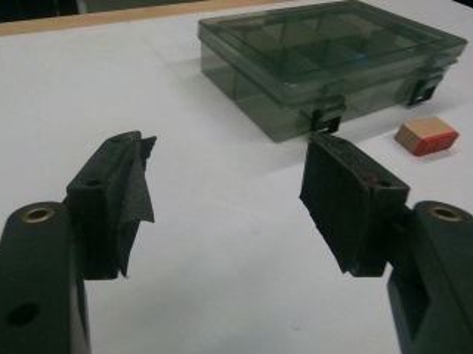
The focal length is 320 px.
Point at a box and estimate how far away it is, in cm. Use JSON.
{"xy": [383, 61], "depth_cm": 24.2}
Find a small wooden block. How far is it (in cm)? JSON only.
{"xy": [426, 136], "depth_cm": 23.3}
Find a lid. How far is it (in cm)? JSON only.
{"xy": [303, 47], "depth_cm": 27.7}
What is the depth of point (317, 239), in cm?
18.2
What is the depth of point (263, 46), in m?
0.26
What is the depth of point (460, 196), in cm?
21.3
